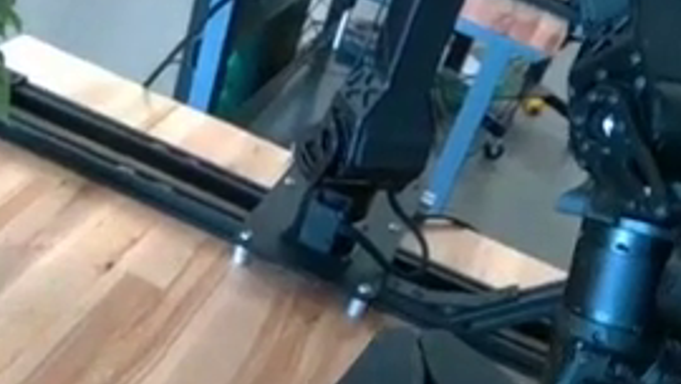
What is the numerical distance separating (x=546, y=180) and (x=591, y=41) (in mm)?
2593

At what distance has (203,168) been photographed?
2.489 feet

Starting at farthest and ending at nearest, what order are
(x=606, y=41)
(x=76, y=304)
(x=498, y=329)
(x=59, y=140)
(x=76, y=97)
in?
(x=76, y=97), (x=59, y=140), (x=498, y=329), (x=76, y=304), (x=606, y=41)

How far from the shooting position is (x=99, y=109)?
812mm

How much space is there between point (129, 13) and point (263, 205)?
8.588 ft

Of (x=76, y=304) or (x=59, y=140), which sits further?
(x=59, y=140)

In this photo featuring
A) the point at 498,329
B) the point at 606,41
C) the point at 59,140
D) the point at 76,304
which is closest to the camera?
the point at 606,41

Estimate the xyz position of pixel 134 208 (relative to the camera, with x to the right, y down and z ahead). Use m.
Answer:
(-0.178, 0.015, 0.705)

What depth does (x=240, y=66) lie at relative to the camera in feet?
6.905

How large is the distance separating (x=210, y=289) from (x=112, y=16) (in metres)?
2.638

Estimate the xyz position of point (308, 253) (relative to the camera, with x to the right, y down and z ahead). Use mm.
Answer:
(-27, 53, 688)

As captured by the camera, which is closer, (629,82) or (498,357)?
(629,82)

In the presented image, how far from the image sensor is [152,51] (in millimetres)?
2932

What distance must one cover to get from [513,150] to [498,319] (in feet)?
8.082

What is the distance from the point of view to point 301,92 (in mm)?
2623

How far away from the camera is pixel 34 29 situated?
2811 mm

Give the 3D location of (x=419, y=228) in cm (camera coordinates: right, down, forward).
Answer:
(7.7, 3.6, 79.2)

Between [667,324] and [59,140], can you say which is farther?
[59,140]

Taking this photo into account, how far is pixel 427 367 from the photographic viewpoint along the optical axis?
0.297 feet

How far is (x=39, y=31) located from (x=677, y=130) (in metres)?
2.747

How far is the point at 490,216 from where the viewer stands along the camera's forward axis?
8.556ft

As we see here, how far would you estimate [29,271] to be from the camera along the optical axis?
60.3 centimetres

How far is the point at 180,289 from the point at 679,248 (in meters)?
0.390
